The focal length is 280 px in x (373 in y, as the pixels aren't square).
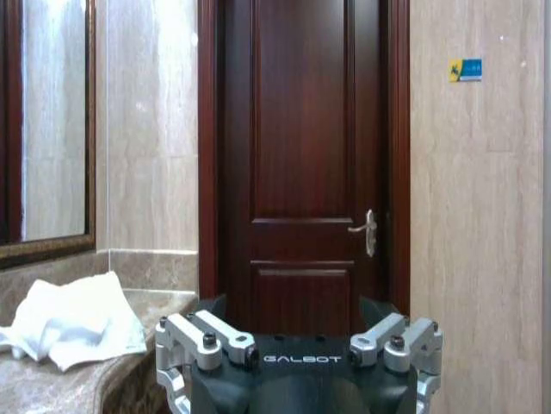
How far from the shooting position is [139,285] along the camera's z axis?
3.624ft

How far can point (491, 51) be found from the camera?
1.047m

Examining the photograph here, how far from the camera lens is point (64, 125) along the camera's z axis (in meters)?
1.151

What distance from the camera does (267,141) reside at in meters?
1.194

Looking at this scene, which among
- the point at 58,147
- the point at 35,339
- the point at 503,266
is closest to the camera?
the point at 35,339

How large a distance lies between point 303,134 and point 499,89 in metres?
0.748

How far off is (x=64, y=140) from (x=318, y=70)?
1.081 m

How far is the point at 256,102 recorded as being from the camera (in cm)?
119.7

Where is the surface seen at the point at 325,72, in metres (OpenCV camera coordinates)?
(0.198, -0.428, 1.175)

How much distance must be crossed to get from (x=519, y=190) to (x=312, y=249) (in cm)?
78.8

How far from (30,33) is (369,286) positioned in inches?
63.60

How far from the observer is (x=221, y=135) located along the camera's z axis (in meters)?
1.158

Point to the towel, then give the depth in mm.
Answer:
(73, 323), 611 mm

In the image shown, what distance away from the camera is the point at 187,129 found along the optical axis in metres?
1.128

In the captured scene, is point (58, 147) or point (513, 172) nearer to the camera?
point (513, 172)

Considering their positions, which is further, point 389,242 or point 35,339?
point 389,242

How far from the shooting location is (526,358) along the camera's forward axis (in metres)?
1.020

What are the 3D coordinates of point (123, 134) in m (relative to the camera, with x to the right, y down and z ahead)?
(-0.638, -0.228, 1.141)
